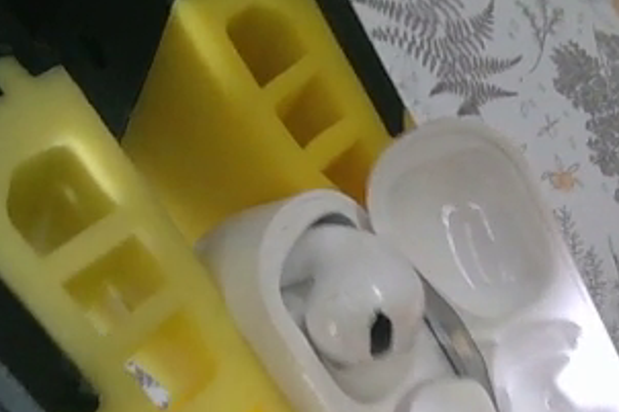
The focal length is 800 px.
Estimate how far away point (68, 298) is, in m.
0.088
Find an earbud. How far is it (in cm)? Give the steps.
Pixel: (365, 300)
Edges: (322, 225), (388, 357)
Span in the image = √((388 − 322)² + (357 − 225)²) = 148 px
True span ≈ 1.9 cm
Distance = focal length × true span / span in the image = 800 × 1.9 / 148 = 10.3 cm
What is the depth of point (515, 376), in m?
0.114
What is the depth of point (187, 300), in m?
0.098
